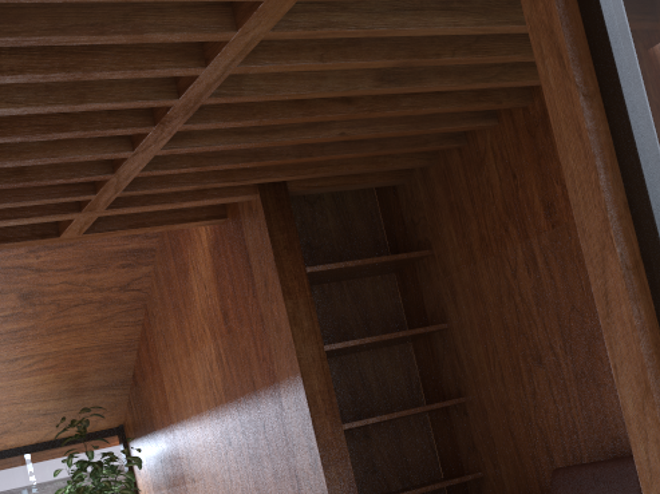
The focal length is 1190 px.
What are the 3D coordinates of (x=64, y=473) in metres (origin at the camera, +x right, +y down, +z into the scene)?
(-1.72, 1.48, 7.94)

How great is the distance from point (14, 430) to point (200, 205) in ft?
9.32

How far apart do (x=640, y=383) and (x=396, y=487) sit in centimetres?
398

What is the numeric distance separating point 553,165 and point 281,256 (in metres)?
1.37

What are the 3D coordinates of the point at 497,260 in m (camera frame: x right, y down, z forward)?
(0.77, 0.06, 5.44)

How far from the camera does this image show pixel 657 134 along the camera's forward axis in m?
2.16

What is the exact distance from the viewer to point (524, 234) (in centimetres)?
523

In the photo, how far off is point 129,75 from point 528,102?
1.93 meters

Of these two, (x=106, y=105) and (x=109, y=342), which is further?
(x=109, y=342)

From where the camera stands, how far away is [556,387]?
202 inches

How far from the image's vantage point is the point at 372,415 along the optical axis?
6.05 m

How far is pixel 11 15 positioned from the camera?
3315mm

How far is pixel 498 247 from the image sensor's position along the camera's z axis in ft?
17.8

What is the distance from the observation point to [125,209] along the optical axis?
5.40 m

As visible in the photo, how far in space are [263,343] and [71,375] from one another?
2.15 meters

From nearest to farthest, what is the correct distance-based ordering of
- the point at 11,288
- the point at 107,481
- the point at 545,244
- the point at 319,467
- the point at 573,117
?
1. the point at 573,117
2. the point at 545,244
3. the point at 319,467
4. the point at 11,288
5. the point at 107,481

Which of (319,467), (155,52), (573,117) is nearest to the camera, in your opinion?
(573,117)

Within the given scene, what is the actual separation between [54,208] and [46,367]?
2.38 m

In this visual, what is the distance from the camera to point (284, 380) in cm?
567

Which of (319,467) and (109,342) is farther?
(109,342)

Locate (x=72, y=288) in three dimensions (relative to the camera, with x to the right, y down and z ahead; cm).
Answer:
(-144, 24, 699)

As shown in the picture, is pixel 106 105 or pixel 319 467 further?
pixel 319 467

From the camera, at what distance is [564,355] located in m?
5.06
